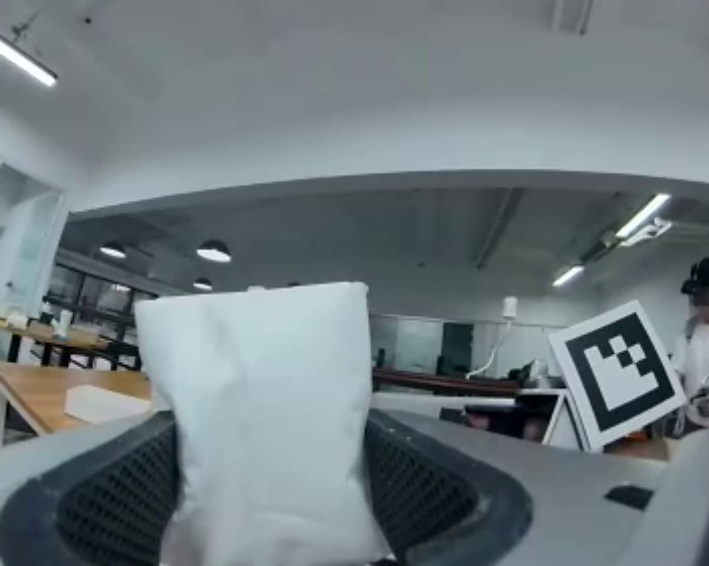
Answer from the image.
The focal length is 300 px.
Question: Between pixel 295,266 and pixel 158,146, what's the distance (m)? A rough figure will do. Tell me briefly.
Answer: approx 5.5 m

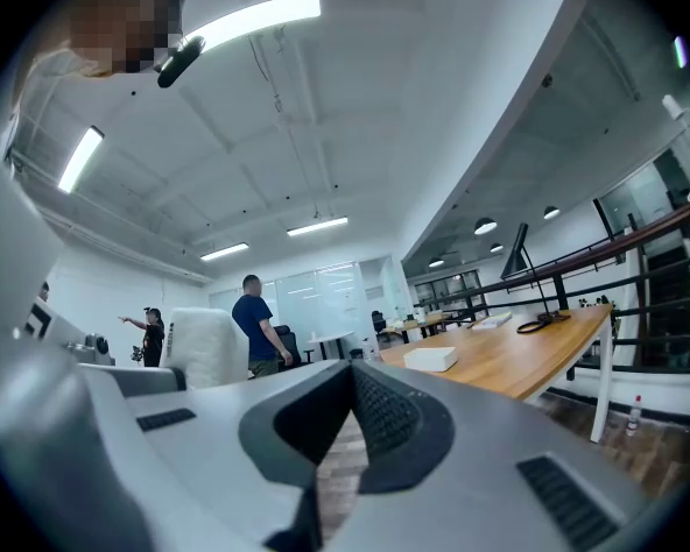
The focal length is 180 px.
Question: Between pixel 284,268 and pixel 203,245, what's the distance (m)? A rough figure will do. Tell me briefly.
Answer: approx 2.5 m

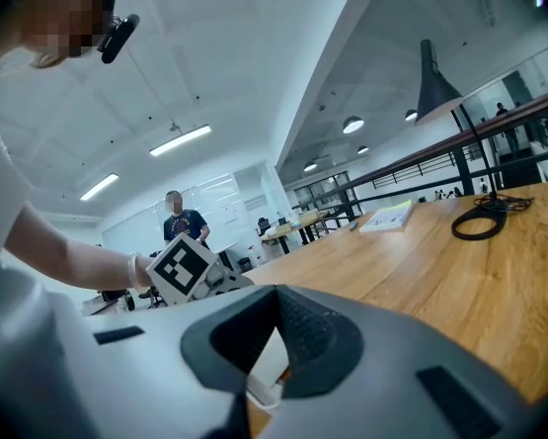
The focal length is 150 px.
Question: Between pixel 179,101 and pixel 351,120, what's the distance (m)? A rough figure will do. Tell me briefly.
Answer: approx 3.6 m

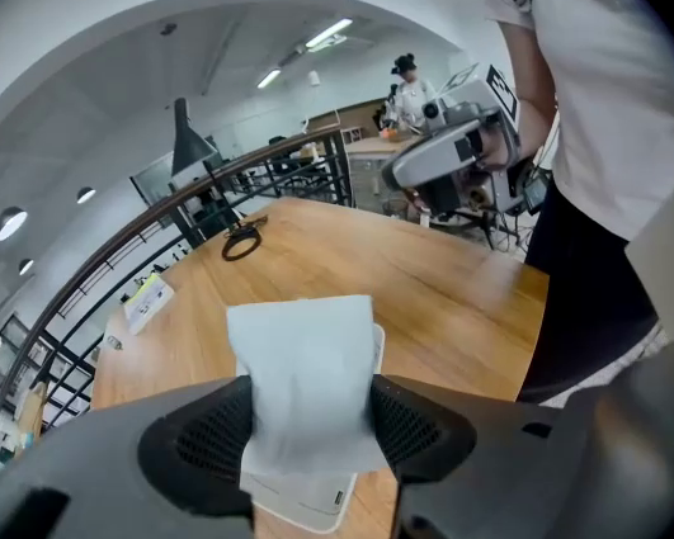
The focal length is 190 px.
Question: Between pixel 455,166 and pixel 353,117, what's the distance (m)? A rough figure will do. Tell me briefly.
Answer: approx 6.2 m

